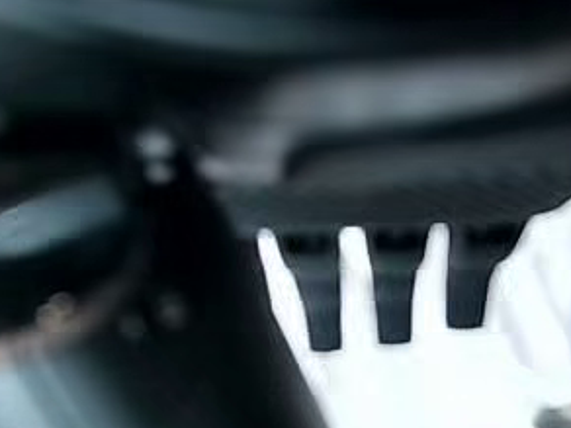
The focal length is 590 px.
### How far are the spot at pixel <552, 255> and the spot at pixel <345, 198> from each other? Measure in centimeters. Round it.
40 cm

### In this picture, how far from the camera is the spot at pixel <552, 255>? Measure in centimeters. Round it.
42 cm

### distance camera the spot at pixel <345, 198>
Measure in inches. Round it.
3 in

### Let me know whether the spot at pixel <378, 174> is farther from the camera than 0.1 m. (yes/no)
no

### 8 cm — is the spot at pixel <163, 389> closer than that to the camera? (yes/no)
yes

